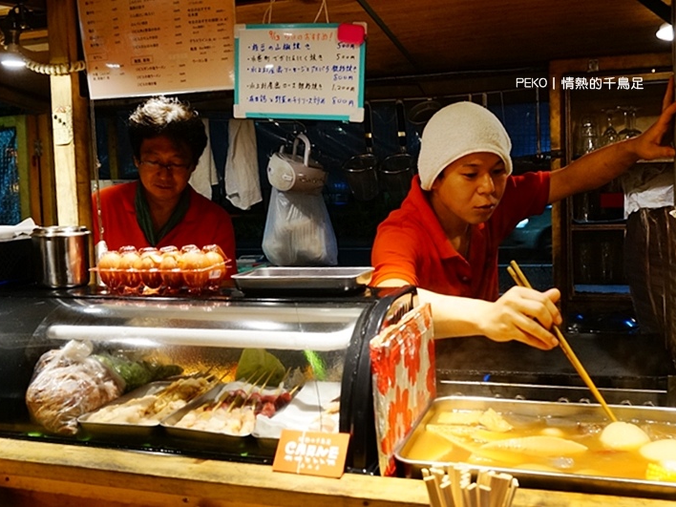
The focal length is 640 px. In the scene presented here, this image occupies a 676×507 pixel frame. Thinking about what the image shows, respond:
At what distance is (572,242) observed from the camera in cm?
470

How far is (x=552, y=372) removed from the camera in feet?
7.26

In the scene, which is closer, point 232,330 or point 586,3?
point 232,330

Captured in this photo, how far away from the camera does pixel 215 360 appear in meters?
2.10

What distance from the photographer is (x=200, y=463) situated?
1712 millimetres

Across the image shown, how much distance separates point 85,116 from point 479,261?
2.03m

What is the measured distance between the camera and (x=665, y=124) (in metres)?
2.35

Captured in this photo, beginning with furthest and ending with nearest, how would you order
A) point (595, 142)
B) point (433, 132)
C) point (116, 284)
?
point (595, 142) → point (433, 132) → point (116, 284)

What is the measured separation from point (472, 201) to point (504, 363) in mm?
746

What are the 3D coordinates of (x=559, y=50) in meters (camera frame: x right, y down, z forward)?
(1.45, -1.33, 4.14)

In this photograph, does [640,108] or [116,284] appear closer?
[116,284]

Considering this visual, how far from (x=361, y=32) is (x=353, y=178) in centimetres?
228

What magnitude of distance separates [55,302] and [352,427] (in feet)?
4.08

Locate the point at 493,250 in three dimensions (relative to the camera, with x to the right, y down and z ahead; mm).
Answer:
(815, -15, 3338)

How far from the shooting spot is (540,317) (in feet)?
6.04

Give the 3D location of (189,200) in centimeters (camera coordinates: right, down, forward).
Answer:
(-79, -28, 344)

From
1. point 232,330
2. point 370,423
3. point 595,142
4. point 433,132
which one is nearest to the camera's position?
point 370,423

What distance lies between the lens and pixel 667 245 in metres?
2.23

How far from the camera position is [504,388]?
7.25ft

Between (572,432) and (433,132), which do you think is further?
(433,132)

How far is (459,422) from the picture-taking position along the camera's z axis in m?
1.90

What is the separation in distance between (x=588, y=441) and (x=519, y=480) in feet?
1.30

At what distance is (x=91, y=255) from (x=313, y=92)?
1365 millimetres
